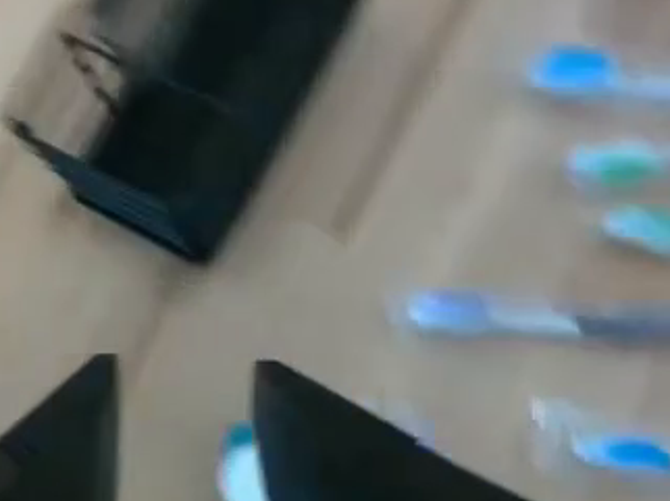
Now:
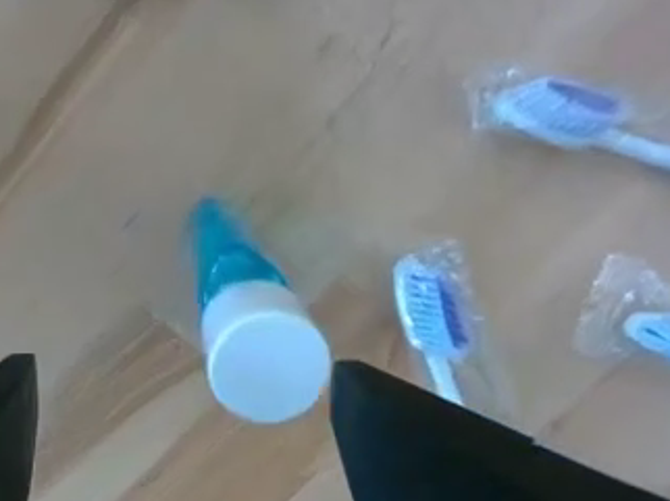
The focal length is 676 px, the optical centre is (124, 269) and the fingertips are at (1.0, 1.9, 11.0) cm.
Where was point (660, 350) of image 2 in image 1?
[604, 464]
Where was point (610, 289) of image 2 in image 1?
[547, 424]
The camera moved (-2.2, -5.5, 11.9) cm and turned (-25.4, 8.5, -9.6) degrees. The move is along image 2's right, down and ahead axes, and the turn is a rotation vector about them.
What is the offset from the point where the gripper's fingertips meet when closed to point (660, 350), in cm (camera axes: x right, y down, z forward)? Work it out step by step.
Match in image 1: (604, 464)
Lens distortion: small
Without the rotation = (604, 464) rotated by (25.4, -8.5, 9.6) degrees = (439, 216)
Disparity in x = 439 − 660 = -221 px
Pixels from centre = 439 − 124 = 315 px
Depth = (focal length × move right − pixels from centre × move ahead) ÷ disparity = (676 × (-2.2) − 315 × 11.9) ÷ (-221) = (-1487.2 − 3748.5) ÷ (-221) = -5235.7 ÷ (-221) = 23.7 cm
Right of the camera ≈ 19.1 cm
Down from the camera ≈ 2.9 cm
Offset = (right, down, depth) − fingertips = (19.1, 2.9, 23.7) − (1.0, 1.9, 11.0) = (18.1, 1.0, 12.7) cm
Between the fingers? no
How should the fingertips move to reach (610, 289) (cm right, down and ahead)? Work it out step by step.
Match in image 1: (547, 424)
Lens distortion: small
Without the rotation = (547, 424) rotated by (25.4, -8.5, 9.6) degrees = (407, 175)
Disparity in x = 407 − 610 = -203 px
Pixels from centre = 407 − 124 = 283 px
Depth = (focal length × move right − pixels from centre × move ahead) ÷ disparity = (676 × (-2.2) − 283 × 11.9) ÷ (-203) = (-1487.2 − 3367.7) ÷ (-203) = -4854.9 ÷ (-203) = 23.9 cm
Right of the camera ≈ 17.4 cm
Down from the camera ≈ 0.7 cm
Offset = (right, down, depth) − fingertips = (17.4, 0.7, 23.9) − (1.0, 1.9, 11.0) = (16.4, -1.2, 12.9) cm
Between the fingers? no
